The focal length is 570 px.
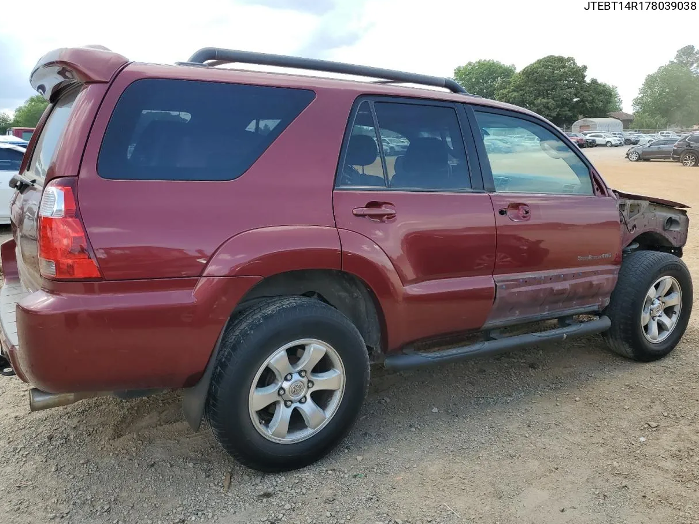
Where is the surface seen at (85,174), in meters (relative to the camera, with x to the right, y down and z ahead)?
(-1.04, -0.34, 2.20)

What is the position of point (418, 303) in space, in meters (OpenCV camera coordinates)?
(0.36, 0.21, 2.96)

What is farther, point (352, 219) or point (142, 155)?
point (352, 219)

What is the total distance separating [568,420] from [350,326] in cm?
150

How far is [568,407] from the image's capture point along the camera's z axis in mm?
3456

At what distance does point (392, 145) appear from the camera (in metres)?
3.00

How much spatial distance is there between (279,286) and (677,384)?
2819mm

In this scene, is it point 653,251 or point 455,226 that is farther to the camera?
point 653,251

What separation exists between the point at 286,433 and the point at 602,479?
1521mm

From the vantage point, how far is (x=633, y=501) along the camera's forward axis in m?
2.55

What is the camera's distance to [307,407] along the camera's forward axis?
8.81ft

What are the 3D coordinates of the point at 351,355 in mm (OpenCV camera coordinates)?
(8, 454, 2734)

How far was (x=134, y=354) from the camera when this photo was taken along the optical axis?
229 cm

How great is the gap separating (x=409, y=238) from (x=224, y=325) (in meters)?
1.03

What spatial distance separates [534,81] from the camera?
72201mm

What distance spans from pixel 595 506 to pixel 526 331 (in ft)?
6.49

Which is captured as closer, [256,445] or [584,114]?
[256,445]

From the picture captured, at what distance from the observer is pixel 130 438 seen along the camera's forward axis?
2979 millimetres

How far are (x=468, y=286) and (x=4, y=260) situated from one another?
267 centimetres

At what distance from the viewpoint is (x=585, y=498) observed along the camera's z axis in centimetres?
256

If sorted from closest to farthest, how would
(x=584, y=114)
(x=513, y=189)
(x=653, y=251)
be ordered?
(x=513, y=189), (x=653, y=251), (x=584, y=114)

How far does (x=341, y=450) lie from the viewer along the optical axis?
9.63 feet

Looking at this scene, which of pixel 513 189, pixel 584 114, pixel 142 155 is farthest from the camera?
pixel 584 114
